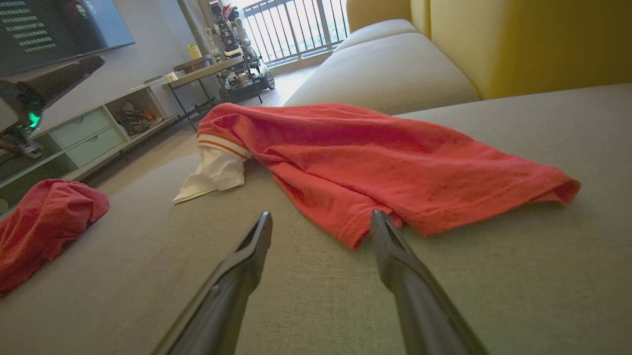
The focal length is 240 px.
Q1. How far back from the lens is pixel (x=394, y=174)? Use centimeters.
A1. 22.3 centimeters

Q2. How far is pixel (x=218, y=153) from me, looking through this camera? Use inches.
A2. 13.4 inches

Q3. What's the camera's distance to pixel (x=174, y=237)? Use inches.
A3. 11.9 inches

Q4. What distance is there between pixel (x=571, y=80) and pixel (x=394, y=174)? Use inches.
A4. 17.1 inches

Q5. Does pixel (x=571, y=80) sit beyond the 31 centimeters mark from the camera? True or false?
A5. True

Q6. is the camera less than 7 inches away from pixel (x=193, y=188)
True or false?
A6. False

